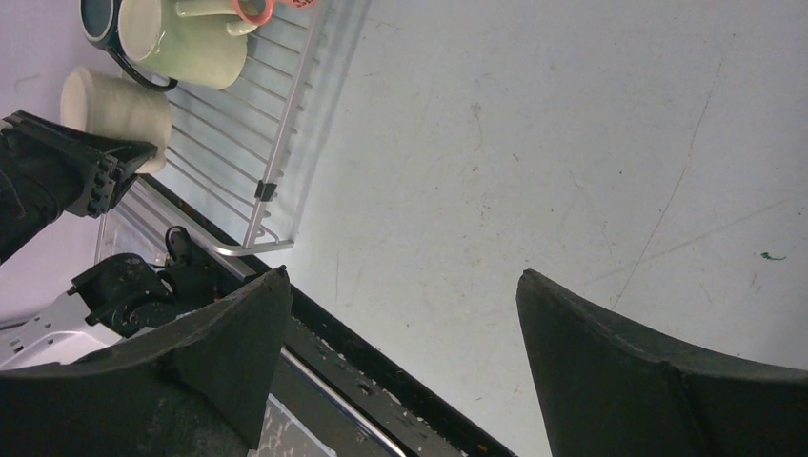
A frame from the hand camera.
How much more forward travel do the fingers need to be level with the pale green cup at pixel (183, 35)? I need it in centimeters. 30.2
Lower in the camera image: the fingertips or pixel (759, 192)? the fingertips
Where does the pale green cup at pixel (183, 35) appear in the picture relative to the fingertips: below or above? above
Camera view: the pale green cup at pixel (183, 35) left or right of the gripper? left
